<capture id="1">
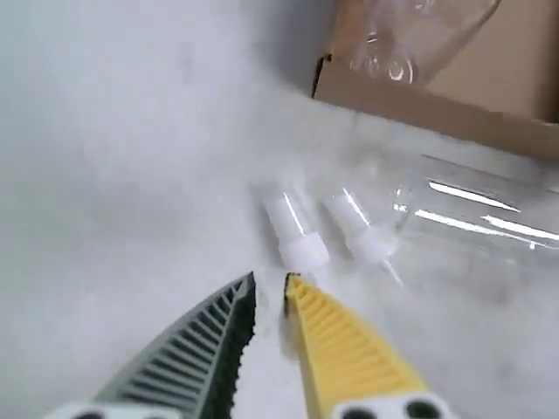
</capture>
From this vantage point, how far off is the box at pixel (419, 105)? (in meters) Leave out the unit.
0.19
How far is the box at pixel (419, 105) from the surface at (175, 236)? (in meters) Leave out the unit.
0.14
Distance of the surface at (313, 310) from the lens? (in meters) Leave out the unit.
0.12
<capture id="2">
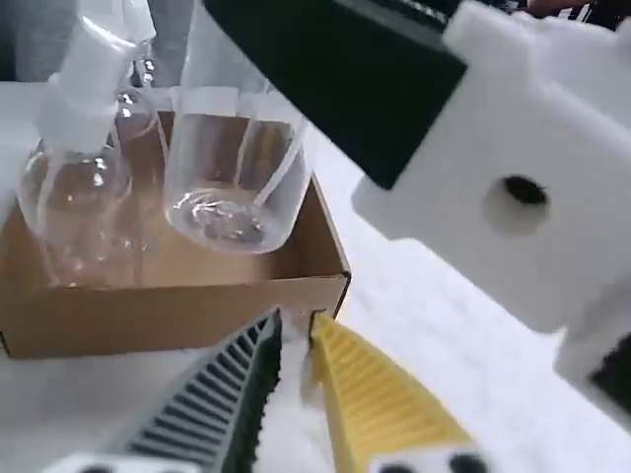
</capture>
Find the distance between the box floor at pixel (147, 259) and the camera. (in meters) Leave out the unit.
0.27
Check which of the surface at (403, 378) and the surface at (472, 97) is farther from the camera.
surface at (403, 378)
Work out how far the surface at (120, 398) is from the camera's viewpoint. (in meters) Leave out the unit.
0.20
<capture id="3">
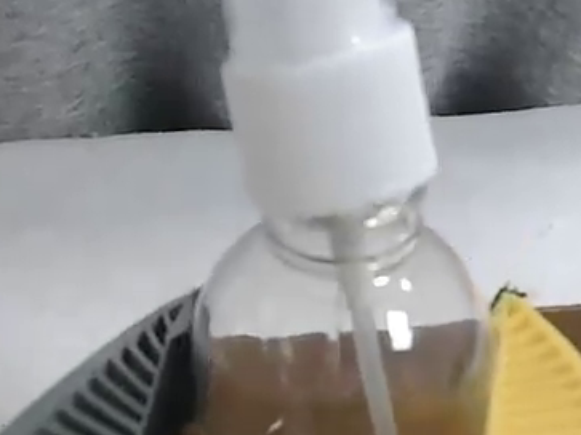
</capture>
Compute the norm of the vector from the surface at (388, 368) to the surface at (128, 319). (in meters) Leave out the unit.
0.14
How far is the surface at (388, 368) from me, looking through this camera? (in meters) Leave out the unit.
0.09
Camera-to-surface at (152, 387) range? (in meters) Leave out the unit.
0.10
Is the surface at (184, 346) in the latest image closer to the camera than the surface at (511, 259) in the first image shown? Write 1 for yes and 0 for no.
1
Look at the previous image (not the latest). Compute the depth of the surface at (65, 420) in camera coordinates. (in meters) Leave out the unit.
0.19
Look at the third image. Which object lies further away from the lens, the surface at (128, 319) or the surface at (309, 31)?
surface at (128, 319)
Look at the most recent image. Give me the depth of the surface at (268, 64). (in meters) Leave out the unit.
0.08
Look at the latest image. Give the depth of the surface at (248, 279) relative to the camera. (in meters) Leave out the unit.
0.10
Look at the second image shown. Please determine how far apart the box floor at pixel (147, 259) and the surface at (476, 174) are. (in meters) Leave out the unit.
0.23
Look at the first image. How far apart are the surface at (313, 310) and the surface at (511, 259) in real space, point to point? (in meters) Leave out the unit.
0.15
